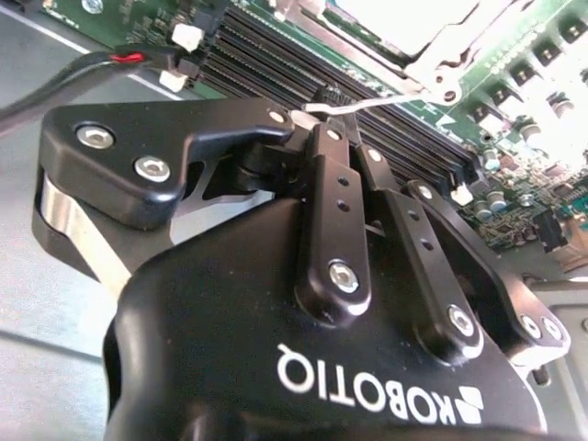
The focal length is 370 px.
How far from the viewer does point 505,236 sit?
22.5cm

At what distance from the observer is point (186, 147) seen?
0.254 ft

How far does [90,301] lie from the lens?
0.348ft

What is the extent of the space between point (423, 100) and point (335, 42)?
47mm

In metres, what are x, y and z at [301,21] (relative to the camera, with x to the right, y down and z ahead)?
(0.003, -0.076, 0.140)

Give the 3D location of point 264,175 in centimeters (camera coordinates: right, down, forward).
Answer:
(-0.8, -1.3, 10.6)

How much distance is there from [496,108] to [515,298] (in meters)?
0.107

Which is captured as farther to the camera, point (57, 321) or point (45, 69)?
point (45, 69)

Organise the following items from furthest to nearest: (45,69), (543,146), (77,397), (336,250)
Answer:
(543,146) → (45,69) → (77,397) → (336,250)

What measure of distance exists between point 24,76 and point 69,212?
10.1 centimetres

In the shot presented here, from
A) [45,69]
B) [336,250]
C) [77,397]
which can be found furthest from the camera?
[45,69]

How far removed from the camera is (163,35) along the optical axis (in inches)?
6.01

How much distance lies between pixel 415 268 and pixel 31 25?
176mm

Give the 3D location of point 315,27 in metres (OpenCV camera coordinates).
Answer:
(0.009, -0.074, 0.140)

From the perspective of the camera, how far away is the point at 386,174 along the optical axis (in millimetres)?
108

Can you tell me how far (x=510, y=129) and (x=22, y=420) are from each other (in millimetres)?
204

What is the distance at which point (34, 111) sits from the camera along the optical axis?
10.5cm

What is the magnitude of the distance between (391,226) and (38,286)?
0.319 feet

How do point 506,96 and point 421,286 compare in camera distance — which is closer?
point 421,286

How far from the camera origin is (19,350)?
0.091 meters

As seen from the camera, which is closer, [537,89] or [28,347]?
[28,347]

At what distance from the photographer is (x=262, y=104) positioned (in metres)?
0.105

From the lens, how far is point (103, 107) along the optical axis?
7.3 cm
